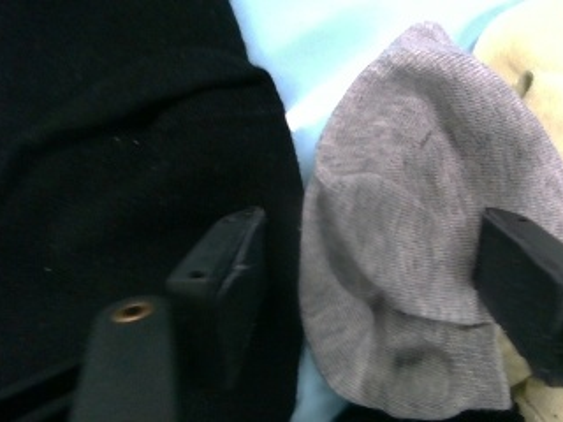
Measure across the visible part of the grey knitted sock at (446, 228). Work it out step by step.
Physical size: about 7.7 cm
Edge pixels: (316, 357), (544, 132)
Size in the image = sqrt((544 - 316)^2 + (357 - 132)^2) = 320 px
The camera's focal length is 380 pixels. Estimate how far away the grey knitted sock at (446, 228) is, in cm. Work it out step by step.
Distance from the camera = focal length * physical size / size in the image = 380 * 7.7 / 320 = 9.1 cm
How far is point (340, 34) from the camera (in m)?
0.116
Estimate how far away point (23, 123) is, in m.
0.094
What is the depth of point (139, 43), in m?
0.095
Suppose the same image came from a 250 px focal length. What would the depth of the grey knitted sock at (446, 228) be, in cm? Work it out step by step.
Distance from the camera = focal length * physical size / size in the image = 250 * 7.7 / 320 = 6.0 cm
